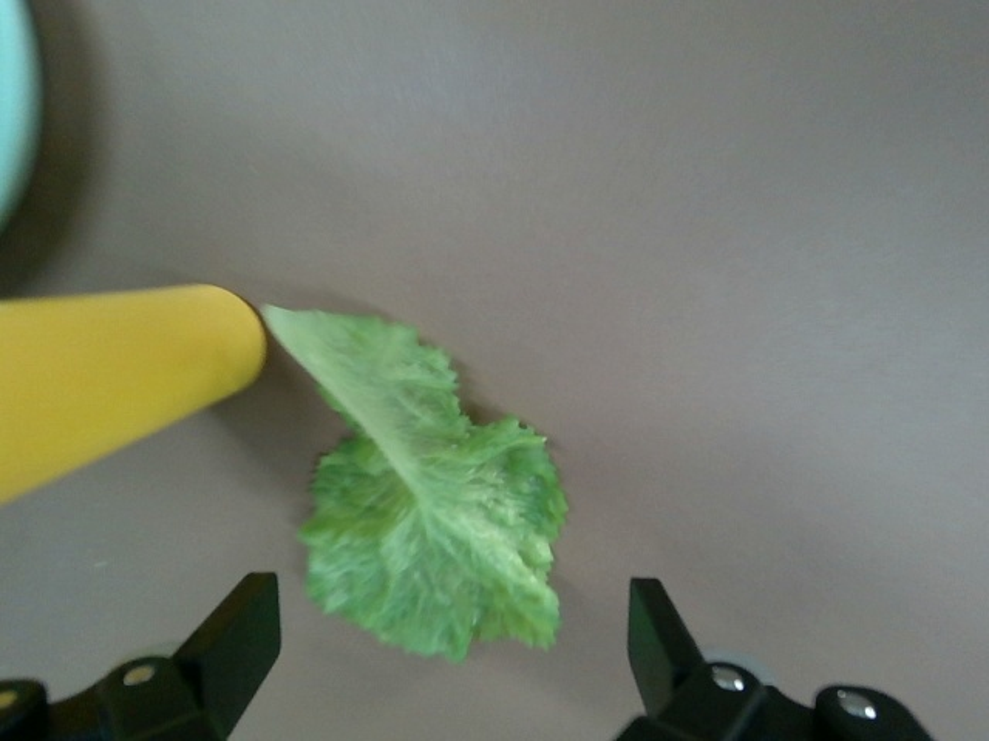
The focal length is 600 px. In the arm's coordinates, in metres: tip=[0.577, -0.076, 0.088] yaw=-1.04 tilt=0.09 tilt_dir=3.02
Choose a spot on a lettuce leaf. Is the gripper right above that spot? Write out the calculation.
Lettuce leaf: at (430, 531)
Going straight down, the gripper lands at: (480, 483)
Error right in the picture ≈ -0.021 m
Error up in the picture ≈ -0.019 m
Picture right, in the arm's axes = (cos(yaw), sin(yaw)) = (cos(-1.04), sin(-1.04)) = (0.506, -0.862)
Picture up, in the arm's axes = (-sin(yaw), cos(yaw)) = (0.862, 0.506)
Move = error right * picture right + error up * picture up = -0.021 * (0.506, -0.862) + (-0.019) * (0.862, 0.506) = (-0.027, 0.008) m
Target = tip + move = (0.577, -0.076) + (-0.027, 0.008) = (0.550, -0.068) m
Length of the move = sqrt((-0.027)^2 + 0.008^2) = 0.028 m
Lined up (within 0.02 m)? 0.028 >= 0.02, so no
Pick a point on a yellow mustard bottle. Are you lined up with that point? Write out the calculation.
Yellow mustard bottle: at (101, 369)
Going straight down, the gripper lands at: (480, 483)
Error right in the picture ≈ -0.091 m
Error up in the picture ≈ 0.063 m
Picture right, in the arm's axes = (cos(yaw), sin(yaw)) = (cos(-1.04), sin(-1.04)) = (0.506, -0.862)
Picture up, in the arm's axes = (-sin(yaw), cos(yaw)) = (0.862, 0.506)
Move = error right * picture right + error up * picture up = -0.091 * (0.506, -0.862) + 0.063 * (0.862, 0.506) = (0.008, 0.110) m
Target = tip + move = (0.577, -0.076) + (0.008, 0.110) = (0.585, 0.034) m
Length of the move = sqrt(0.008^2 + 0.110^2) = 0.110 m
Lined up (within 0.02 m)? 0.110 >= 0.02, so no
